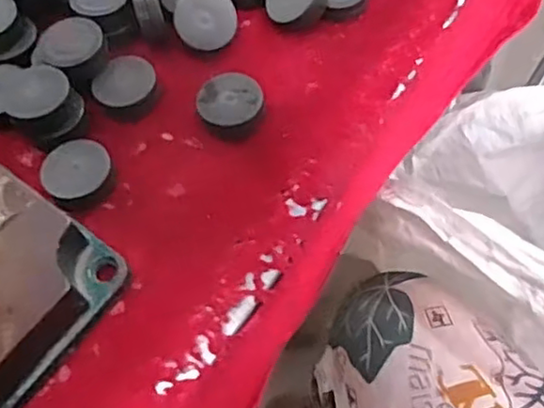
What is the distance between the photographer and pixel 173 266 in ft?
0.965

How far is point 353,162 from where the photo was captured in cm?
31.2

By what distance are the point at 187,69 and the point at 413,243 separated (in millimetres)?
173

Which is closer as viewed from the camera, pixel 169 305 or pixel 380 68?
pixel 169 305

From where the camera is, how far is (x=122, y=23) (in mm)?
349

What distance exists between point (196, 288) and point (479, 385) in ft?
0.639

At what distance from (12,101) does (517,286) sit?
28.6cm

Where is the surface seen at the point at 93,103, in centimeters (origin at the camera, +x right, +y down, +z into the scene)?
(-9.1, -5.1, 33.6)

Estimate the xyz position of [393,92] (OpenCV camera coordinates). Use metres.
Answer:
(0.061, -0.056, 0.326)

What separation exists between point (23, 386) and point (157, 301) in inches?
2.45

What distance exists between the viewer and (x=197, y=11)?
0.343 m

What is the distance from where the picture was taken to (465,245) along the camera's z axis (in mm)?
378

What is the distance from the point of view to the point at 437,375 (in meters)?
0.387

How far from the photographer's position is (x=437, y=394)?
0.383m

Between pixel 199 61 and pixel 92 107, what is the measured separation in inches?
2.39

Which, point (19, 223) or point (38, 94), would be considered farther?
point (38, 94)

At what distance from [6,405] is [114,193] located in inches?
4.15

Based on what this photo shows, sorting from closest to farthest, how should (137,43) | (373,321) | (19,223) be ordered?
(19,223) → (137,43) → (373,321)

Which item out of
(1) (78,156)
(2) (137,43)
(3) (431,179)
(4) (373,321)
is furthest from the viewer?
(3) (431,179)

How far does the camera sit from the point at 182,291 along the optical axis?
0.286 metres

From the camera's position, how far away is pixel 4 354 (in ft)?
0.822

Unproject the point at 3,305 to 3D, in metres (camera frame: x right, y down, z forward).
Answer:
(-0.105, 0.040, 0.259)

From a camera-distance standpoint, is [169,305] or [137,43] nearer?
[169,305]
